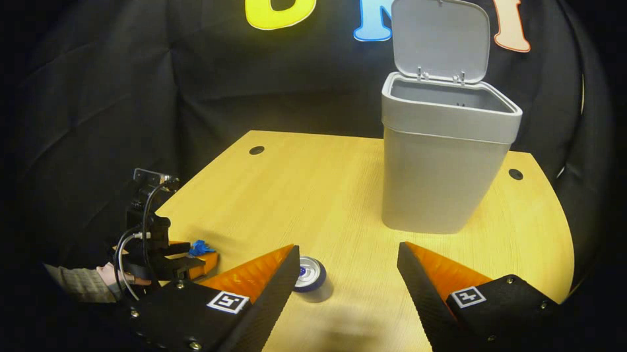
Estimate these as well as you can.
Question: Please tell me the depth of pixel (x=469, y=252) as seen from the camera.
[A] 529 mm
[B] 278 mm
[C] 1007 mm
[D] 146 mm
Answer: B

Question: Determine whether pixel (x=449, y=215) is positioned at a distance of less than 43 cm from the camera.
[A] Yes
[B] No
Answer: A

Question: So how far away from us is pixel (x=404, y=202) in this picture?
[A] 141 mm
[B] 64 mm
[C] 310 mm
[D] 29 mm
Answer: C

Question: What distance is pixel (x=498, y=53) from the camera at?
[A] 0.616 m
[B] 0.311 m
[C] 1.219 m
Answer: B

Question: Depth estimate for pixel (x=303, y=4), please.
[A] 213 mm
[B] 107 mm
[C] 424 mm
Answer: C

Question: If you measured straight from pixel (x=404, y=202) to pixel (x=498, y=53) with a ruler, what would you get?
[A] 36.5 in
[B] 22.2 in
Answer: B

